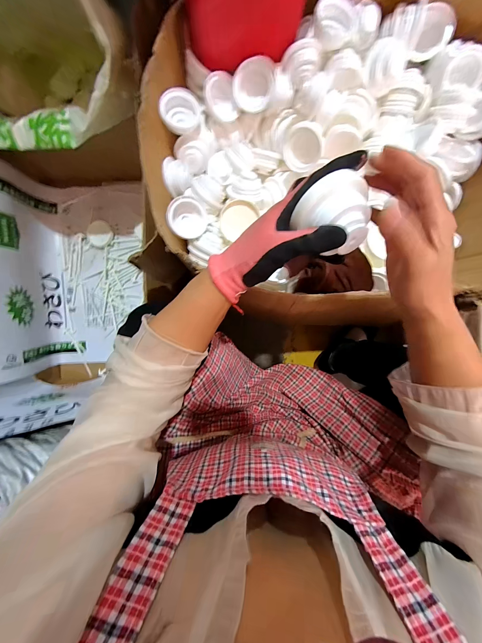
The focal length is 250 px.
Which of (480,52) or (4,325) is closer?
(480,52)

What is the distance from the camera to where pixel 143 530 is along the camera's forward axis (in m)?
0.178

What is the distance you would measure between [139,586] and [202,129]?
0.628 m

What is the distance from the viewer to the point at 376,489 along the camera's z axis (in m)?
0.377

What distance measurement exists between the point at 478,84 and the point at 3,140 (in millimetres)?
912

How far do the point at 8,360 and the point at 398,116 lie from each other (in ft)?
3.292

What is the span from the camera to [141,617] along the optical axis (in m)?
0.141

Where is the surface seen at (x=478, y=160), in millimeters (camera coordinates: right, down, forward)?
(451, -306, 469)

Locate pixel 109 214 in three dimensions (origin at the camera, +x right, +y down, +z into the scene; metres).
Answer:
(-0.424, -0.346, 0.796)

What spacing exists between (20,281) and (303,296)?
29.16 inches

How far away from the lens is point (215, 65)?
43.6cm

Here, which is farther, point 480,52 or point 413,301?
point 480,52

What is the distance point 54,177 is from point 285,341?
0.914 meters

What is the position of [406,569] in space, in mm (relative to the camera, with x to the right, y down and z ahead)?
(119, 177, 177)

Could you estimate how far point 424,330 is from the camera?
0.798 feet

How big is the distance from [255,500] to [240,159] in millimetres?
535

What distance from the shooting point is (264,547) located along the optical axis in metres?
0.202

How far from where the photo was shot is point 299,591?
168mm

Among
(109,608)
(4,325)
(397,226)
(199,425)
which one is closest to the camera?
(109,608)

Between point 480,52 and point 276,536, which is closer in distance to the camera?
point 276,536

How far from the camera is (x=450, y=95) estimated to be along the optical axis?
431 mm

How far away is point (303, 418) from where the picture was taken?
1.491 feet

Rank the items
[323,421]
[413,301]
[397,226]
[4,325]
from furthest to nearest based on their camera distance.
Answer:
[4,325] → [323,421] → [413,301] → [397,226]
